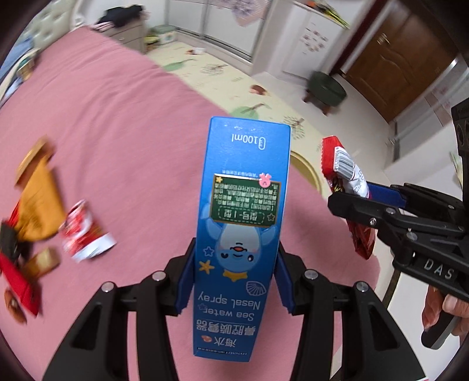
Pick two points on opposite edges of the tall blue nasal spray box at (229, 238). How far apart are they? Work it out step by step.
Actual size ≈ 4.5 cm
Opposite edges: (196, 235), (279, 244)
Apparent size = √((279 - 196)² + (244 - 235)²) = 83 px
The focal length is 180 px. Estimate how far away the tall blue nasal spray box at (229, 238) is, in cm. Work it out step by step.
Depth = focal length × actual size / apparent size = 180 × 4.5 / 83 = 9.8 cm
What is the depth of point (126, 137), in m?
0.249
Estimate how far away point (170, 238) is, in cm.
21.5
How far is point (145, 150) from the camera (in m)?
0.249
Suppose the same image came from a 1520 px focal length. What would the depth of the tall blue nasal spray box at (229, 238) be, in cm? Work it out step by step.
Depth = focal length × actual size / apparent size = 1520 × 4.5 / 83 = 82.4 cm
